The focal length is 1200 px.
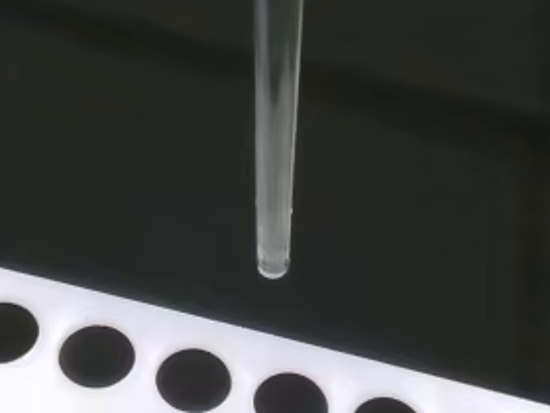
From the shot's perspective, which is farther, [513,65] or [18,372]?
[513,65]

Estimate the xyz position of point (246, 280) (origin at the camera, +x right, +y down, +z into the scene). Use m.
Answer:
(-0.011, 0.029, 0.478)

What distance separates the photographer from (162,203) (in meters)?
0.497

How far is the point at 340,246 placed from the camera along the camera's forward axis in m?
0.495

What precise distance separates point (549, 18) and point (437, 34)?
6.3cm

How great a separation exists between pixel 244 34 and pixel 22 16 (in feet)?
0.341

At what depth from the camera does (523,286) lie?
0.496 meters

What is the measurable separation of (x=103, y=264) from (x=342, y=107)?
0.140 metres

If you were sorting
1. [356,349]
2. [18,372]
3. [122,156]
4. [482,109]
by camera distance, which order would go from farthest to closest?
[482,109] → [122,156] → [356,349] → [18,372]

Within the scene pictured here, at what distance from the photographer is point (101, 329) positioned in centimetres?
35.7

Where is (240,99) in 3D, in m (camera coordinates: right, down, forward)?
(-0.016, -0.048, 0.539)

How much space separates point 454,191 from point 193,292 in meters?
0.128

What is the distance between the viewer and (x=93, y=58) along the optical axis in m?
0.543

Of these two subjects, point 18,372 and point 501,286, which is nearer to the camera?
point 18,372

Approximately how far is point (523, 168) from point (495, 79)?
5.5 cm

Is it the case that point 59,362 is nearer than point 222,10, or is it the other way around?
point 59,362

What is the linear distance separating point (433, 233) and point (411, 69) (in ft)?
0.320

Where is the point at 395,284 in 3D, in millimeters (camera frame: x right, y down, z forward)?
(49, 31, 488)

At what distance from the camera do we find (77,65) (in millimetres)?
538

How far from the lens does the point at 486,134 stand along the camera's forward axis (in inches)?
21.56

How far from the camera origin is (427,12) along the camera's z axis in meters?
0.595

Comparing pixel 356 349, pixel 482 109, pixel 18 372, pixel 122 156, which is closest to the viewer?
pixel 18 372

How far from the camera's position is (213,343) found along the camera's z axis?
355 mm
